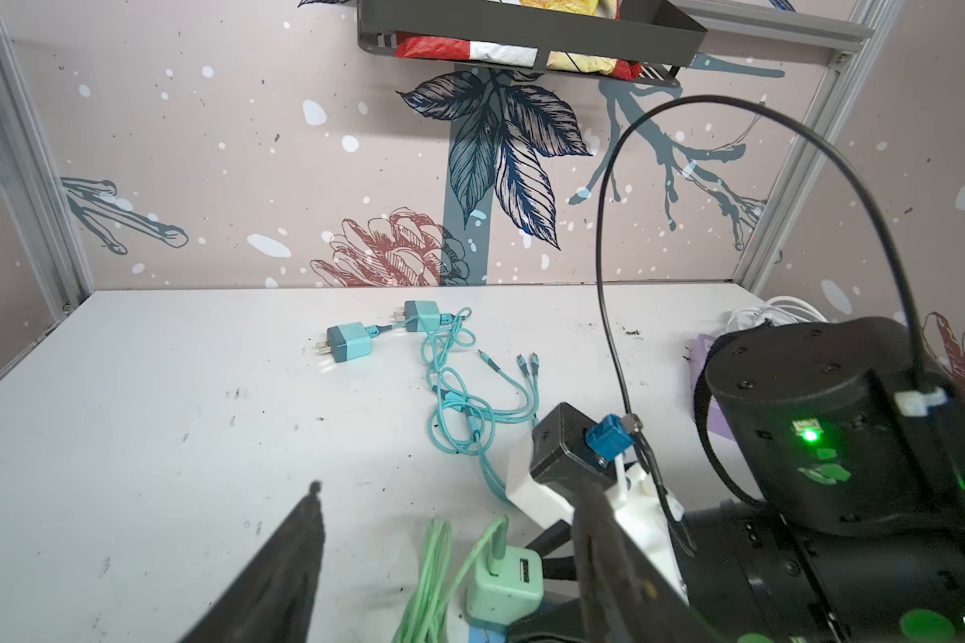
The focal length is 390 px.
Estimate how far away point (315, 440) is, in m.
0.38
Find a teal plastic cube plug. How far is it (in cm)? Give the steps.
Pixel: (503, 597)
Edge pixels: (470, 583), (542, 595)
Size in pixels = sqrt((542 - 470)**2 + (595 - 583)**2) = 73 px
Actual size ~ 4.1 cm
Depth = focal length * actual size / size in pixels = 390 * 4.1 / 73 = 21.9 cm
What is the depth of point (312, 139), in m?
0.57
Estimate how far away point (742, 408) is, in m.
0.17
